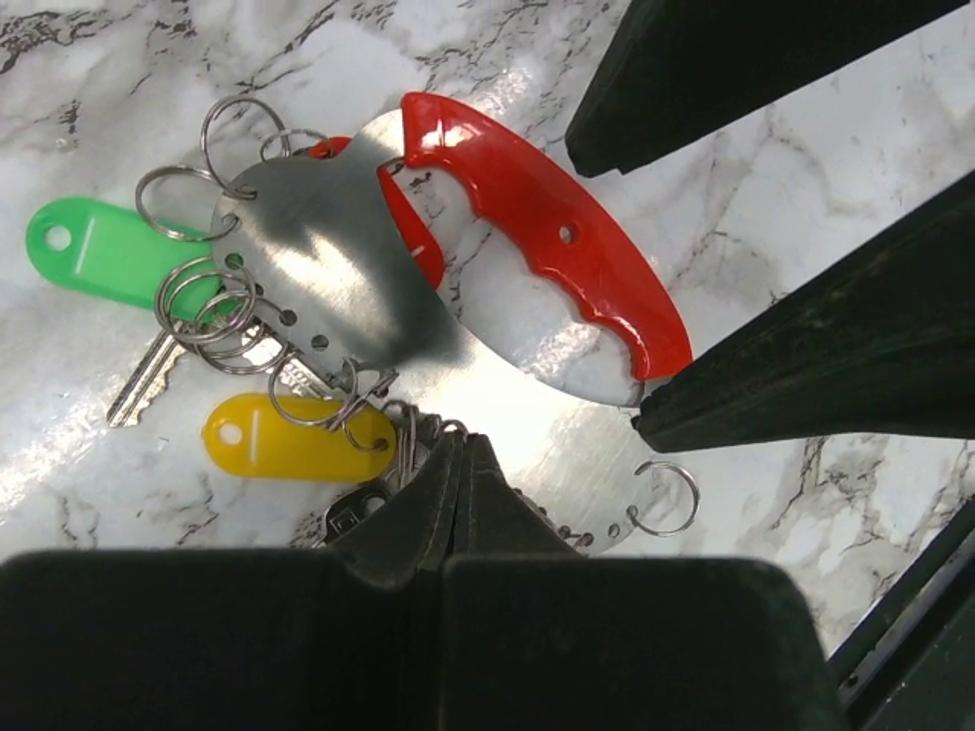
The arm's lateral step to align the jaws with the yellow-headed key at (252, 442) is 56 mm to the left.
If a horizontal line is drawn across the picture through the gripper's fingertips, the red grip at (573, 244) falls above it.
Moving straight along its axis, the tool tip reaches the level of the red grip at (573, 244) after 61 mm.
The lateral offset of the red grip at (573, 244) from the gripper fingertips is 31 mm to the right.
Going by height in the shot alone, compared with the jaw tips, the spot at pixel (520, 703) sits lower.
